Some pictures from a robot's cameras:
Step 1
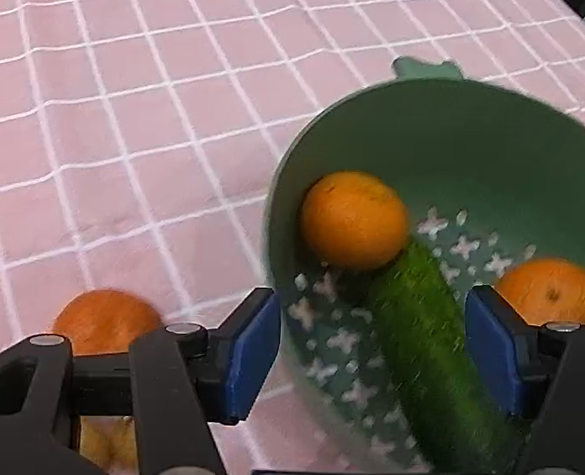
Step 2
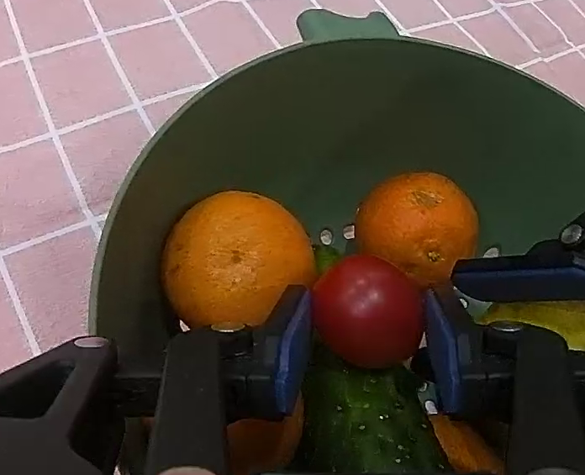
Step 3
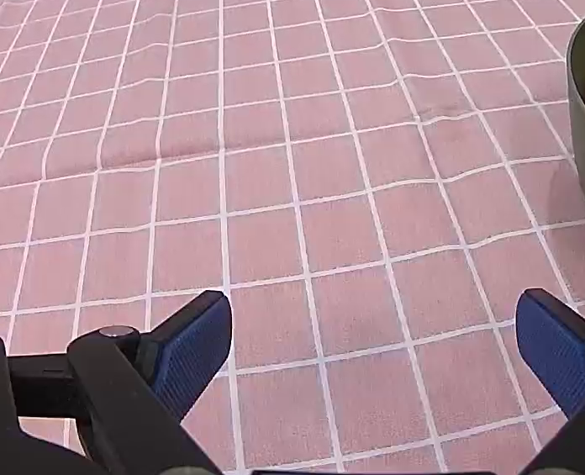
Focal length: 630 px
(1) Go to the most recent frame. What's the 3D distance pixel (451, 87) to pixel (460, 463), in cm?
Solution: ~24.2 centimetres
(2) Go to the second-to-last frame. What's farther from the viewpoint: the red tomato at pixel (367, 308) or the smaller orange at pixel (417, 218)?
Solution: the smaller orange
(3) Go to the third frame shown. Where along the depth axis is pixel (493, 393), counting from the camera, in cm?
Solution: ~24.8 centimetres
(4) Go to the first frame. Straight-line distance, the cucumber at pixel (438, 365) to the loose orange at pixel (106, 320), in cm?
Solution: ~12.0 centimetres
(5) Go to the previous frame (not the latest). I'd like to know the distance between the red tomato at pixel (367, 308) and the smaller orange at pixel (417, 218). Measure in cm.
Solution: ~6.5 centimetres
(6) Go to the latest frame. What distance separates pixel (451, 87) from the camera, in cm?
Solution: ~38.1 centimetres
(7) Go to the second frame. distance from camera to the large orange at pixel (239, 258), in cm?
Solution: ~17.0 centimetres
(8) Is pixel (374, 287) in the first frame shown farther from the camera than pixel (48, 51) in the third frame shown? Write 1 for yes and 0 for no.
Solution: 0
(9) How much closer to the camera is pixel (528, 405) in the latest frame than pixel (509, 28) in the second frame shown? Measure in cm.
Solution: 10.6 centimetres
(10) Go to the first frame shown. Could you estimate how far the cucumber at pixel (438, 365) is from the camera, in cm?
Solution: ~20.0 centimetres
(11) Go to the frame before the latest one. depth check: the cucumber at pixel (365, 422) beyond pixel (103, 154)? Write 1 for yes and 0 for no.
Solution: 0
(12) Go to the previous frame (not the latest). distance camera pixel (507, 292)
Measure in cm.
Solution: ~19.1 centimetres
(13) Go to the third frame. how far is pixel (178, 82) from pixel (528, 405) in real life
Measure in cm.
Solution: ~31.1 centimetres
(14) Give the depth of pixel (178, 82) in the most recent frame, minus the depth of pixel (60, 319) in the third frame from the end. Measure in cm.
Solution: 19.7 centimetres
